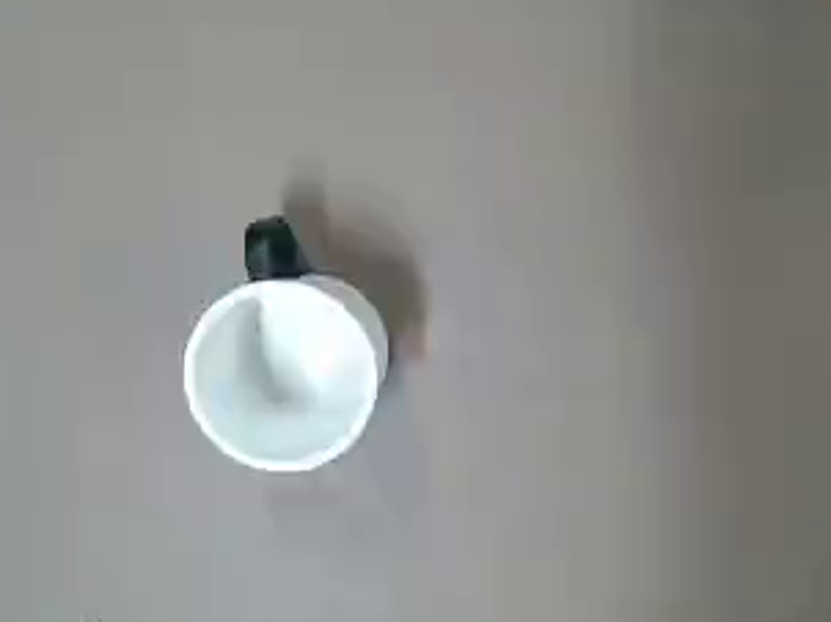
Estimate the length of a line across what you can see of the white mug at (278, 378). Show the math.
Physical size ≈ 10.6 cm
Endpoints: (237, 457), (332, 277)
Size in pixels = sqrt((332 - 237)^2 + (457 - 277)^2) = 204 px
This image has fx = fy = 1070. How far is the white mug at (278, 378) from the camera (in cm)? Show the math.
Distance = focal length * physical size / size in pixels = 1070 * 10.6 / 204 = 55.6 cm
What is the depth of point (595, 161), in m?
0.598
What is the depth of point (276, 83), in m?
0.592
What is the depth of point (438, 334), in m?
0.609
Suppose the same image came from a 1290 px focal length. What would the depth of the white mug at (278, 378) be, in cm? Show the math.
Distance = focal length * physical size / size in pixels = 1290 * 10.6 / 204 = 67.0 cm
